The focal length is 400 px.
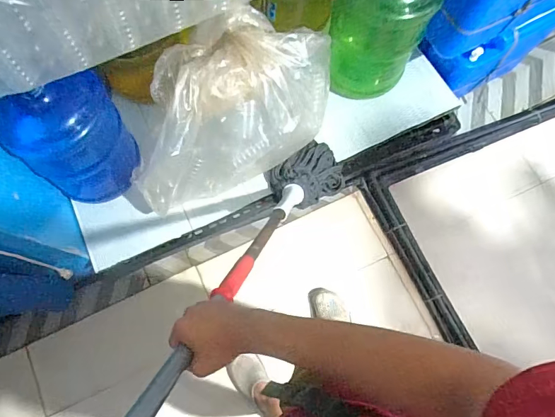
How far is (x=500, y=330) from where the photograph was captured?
147.3 cm

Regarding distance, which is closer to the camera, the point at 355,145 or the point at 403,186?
the point at 355,145

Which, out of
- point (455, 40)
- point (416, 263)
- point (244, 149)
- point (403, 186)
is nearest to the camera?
point (244, 149)

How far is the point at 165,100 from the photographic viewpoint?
925 mm

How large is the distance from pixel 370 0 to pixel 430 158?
60.9cm

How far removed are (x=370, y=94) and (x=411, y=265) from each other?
1.839ft

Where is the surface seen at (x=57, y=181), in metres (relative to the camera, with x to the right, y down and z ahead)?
(-0.592, -0.072, 1.019)

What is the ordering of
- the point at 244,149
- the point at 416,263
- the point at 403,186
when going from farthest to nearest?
1. the point at 403,186
2. the point at 416,263
3. the point at 244,149

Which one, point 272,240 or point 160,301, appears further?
point 272,240

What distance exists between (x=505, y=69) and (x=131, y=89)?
1.281 m

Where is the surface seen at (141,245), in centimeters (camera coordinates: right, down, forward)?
(-39.3, 10.5, 111.3)

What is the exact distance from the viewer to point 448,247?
1557mm

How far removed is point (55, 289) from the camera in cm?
113.2

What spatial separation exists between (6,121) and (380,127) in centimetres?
105.8

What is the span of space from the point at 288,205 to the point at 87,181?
0.563 meters

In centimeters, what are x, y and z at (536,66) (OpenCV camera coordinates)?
(101.4, -56.2, 170.2)

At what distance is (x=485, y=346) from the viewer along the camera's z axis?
147.6cm

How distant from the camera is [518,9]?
1.113 metres

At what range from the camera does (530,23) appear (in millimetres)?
1292

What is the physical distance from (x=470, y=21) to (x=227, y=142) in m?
0.683

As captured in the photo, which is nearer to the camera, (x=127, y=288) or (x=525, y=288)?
(x=127, y=288)

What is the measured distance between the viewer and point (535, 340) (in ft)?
4.679

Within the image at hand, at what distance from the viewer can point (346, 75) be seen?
1.229 m
